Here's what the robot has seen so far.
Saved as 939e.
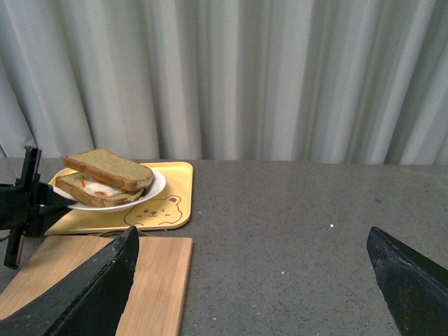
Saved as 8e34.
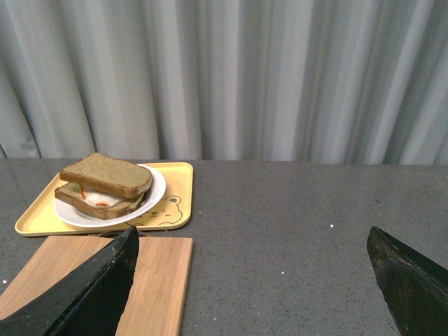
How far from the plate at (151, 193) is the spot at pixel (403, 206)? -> about 49.6cm
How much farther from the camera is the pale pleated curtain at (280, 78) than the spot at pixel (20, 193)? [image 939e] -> about 25.8cm
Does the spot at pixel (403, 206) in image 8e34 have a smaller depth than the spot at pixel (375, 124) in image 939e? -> yes
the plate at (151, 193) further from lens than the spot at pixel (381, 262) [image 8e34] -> yes
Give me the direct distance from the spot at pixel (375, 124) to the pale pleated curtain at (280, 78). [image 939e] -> about 26.2cm
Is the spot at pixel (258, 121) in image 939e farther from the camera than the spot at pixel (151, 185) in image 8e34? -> yes
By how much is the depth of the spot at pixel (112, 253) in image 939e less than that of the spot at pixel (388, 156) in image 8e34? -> 63.9cm
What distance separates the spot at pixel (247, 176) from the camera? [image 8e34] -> about 64.9cm
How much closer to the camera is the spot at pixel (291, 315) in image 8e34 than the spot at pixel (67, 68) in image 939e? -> 24.7cm
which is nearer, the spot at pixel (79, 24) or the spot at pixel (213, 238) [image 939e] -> the spot at pixel (213, 238)
